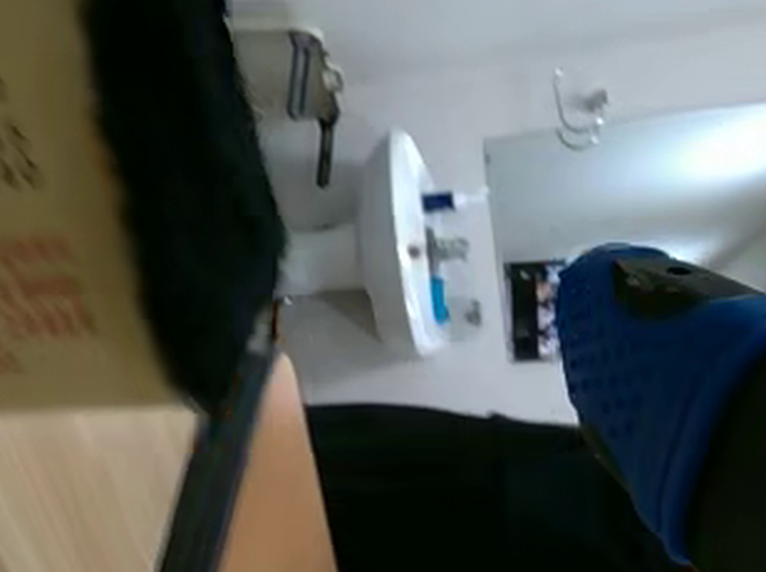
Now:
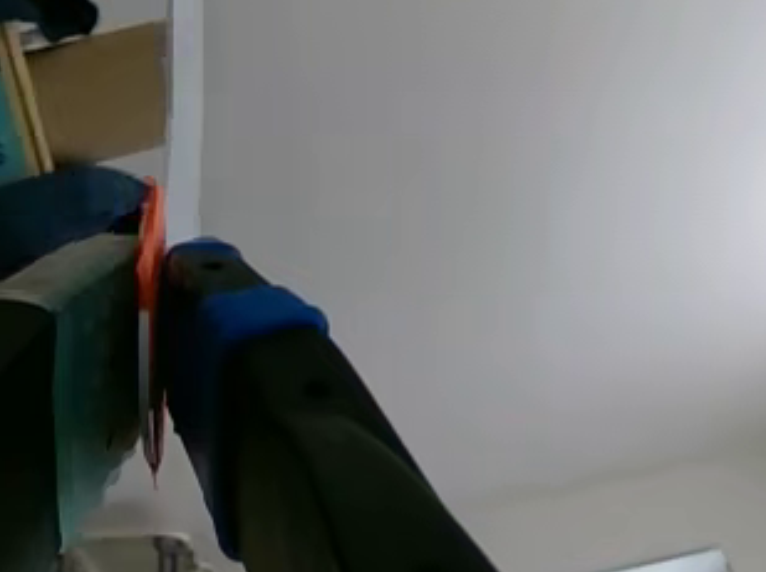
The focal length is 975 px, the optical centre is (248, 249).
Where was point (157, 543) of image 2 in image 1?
[293, 38]
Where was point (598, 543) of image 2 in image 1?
[727, 80]
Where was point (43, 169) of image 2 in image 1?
out of view
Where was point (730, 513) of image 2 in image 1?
out of view
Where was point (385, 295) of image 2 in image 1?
out of view
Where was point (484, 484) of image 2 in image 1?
[622, 10]
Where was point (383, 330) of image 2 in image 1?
out of view
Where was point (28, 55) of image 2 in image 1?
out of view
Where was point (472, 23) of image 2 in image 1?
out of view
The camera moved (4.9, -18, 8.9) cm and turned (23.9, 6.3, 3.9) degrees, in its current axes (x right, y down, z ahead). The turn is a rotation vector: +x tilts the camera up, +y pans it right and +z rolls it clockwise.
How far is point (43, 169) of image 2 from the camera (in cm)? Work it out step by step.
Match in image 1: out of view, so can't triangulate
Depth by eye ≈ 57.5 cm
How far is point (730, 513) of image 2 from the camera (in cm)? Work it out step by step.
Match in image 1: out of view, so can't triangulate
Depth by eye ≈ 222.2 cm
